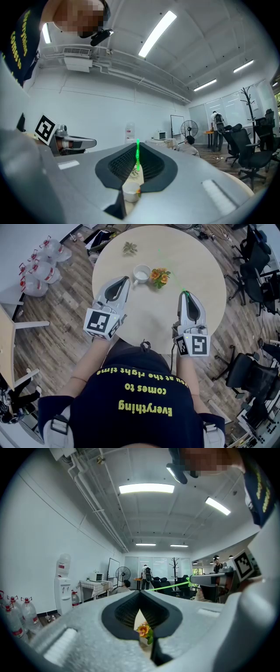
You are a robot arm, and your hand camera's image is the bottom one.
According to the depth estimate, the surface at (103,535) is 261 cm from the camera.
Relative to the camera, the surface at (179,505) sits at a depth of 208 cm.
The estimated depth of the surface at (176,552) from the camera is 487 cm.
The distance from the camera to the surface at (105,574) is 283 cm.
